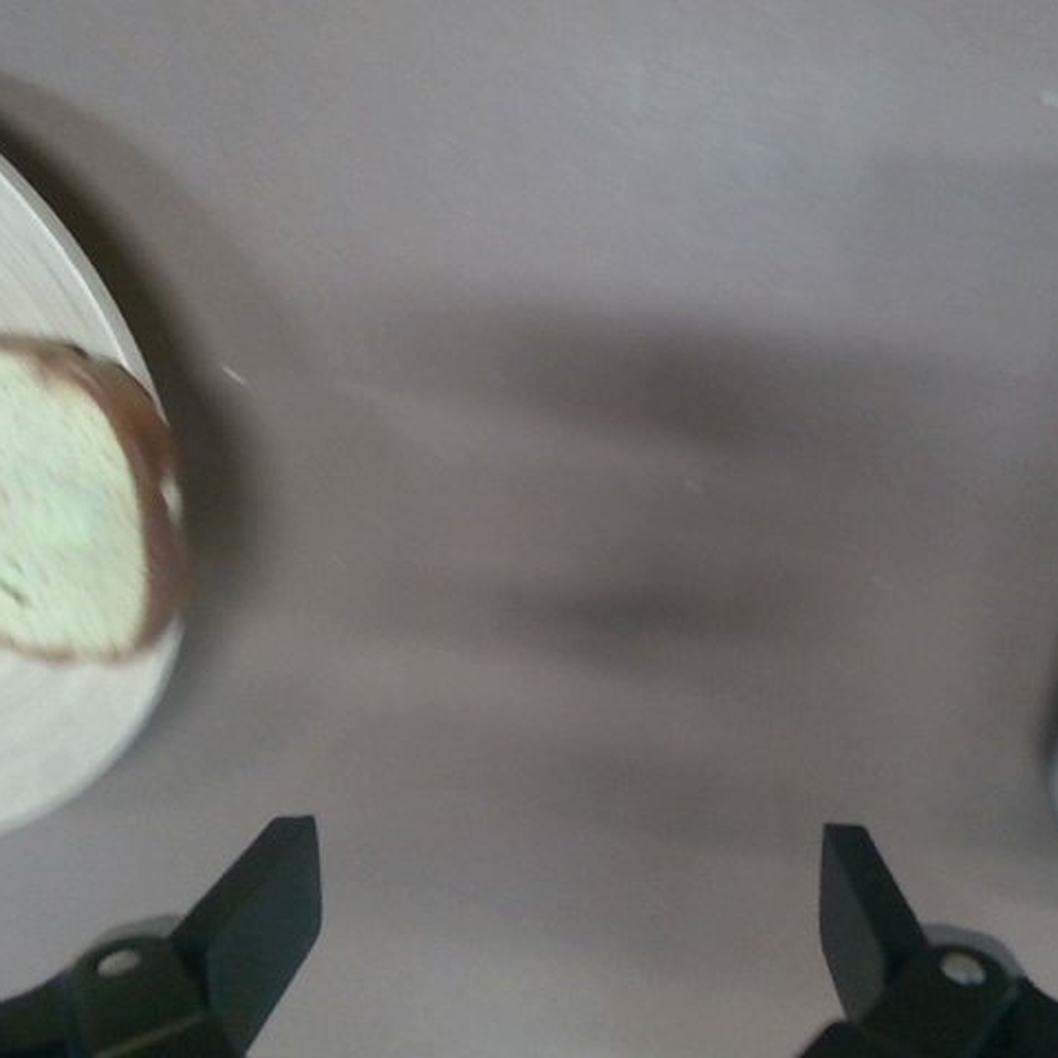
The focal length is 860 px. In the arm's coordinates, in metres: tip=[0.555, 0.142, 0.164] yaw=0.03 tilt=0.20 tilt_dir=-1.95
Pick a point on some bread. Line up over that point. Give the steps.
Bread: pixel (51, 505)
Where the gripper would land: (636, 558)
Gap right in the image ≈ -0.195 m
Gap up in the image ≈ 0.031 m
Image right, in the arm's axes = (cos(yaw), sin(yaw)) = (cos(0.03), sin(0.03)) = (1.000, 0.030)
Image up, in the arm's axes = (-sin(yaw), cos(yaw)) = (-0.030, 1.000)
Move = gap right * image right + gap up * image up = -0.195 * (1.000, 0.030) + 0.031 * (-0.030, 1.000) = (-0.196, 0.025) m
Goal = tip + move = (0.555, 0.142) + (-0.196, 0.025) = (0.359, 0.167) m
Length of the move = sqrt((-0.196)^2 + 0.025^2) = 0.198 m
Lined up before the move (within 0.02 m)? 0.198 >= 0.02, so no
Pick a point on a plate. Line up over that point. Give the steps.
Plate: pixel (23, 732)
Where the gripper would land: (636, 558)
Gap right in the image ≈ -0.242 m
Gap up in the image ≈ -0.068 m
Image right, in the arm's axes = (cos(yaw), sin(yaw)) = (cos(0.03), sin(0.03)) = (1.000, 0.030)
Image up, in the arm's axes = (-sin(yaw), cos(yaw)) = (-0.030, 1.000)
Move = gap right * image right + gap up * image up = -0.242 * (1.000, 0.030) + (-0.068) * (-0.030, 1.000) = (-0.240, -0.075) m
Goal = tip + move = (0.555, 0.142) + (-0.240, -0.075) = (0.315, 0.067) m
Length of the move = sqrt((-0.240)^2 + (-0.075)^2) = 0.251 m
Lined up before the move (within 0.02 m)? 0.251 >= 0.02, so no
